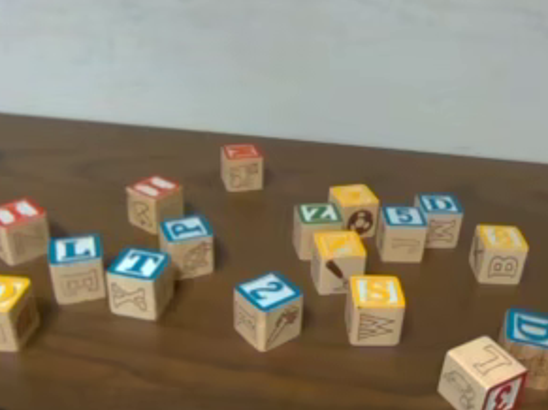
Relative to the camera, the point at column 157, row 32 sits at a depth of 58.8 centimeters.
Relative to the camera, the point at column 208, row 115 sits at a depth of 62.0 centimeters.
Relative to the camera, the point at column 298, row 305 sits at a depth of 34.5 centimeters.
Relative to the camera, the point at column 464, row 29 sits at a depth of 54.8 centimeters.
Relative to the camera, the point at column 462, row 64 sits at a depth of 56.2 centimeters.
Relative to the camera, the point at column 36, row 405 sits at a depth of 31.1 centimeters.
